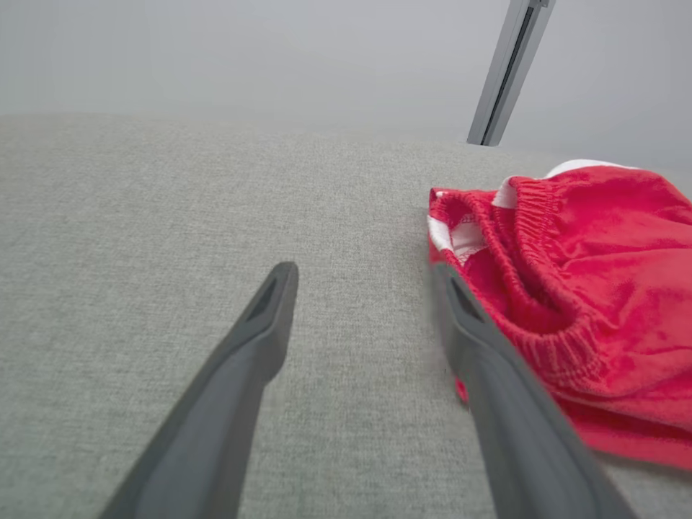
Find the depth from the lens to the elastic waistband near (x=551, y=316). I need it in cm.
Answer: Around 12.2 cm.
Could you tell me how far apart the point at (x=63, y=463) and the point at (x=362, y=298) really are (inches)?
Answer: They're about 5.0 in apart.
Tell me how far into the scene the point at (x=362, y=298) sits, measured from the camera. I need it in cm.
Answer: Looks like 17.6 cm.
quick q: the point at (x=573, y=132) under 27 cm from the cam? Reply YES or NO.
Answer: NO
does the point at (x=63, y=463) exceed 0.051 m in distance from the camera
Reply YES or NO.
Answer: YES
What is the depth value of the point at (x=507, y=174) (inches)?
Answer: The point at (x=507, y=174) sits about 11.1 in away.
